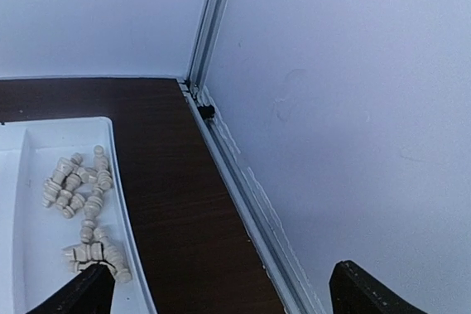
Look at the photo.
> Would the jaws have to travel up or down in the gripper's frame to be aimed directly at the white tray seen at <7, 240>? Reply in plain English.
In the gripper's frame, pointing straight at the white tray seen at <7, 240> requires the gripper to move down.
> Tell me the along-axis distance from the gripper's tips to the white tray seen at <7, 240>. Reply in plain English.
The remaining forward travel before the fingers are even with the white tray seen at <7, 240> is 0.080 meters.
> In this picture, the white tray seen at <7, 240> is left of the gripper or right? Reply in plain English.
The side of the gripper that the white tray seen at <7, 240> is on is the left.
